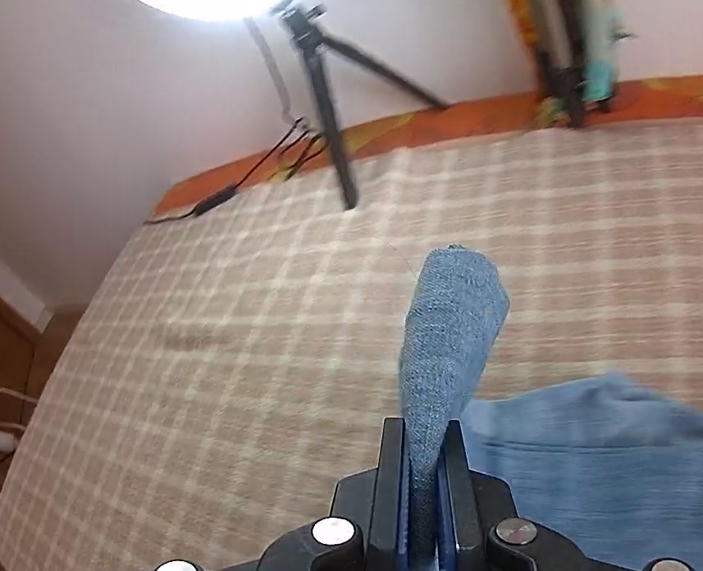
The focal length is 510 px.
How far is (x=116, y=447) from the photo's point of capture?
0.44 metres

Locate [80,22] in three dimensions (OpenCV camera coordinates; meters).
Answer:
(-0.411, -0.384, 0.597)

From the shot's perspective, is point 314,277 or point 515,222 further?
point 314,277

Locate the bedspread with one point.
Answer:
(695, 223)

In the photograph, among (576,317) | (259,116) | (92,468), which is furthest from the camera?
(259,116)

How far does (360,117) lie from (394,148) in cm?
9.3

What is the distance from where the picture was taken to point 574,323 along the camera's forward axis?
0.29 metres

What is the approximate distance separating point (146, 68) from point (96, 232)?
555 mm

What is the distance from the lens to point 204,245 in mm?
588

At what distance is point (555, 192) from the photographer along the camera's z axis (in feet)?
1.22

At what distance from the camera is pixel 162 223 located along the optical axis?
71.4cm

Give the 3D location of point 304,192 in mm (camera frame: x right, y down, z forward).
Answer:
(-52, -101, 546)

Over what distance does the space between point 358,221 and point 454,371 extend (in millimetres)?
349

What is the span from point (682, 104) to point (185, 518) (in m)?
0.55

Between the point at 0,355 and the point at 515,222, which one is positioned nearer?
the point at 515,222

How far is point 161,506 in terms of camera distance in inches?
14.22

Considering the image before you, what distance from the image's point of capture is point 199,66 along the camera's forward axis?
1.982 feet

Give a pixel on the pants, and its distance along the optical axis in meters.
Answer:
[695, 518], 0.169 meters

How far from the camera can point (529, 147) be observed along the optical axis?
419 mm
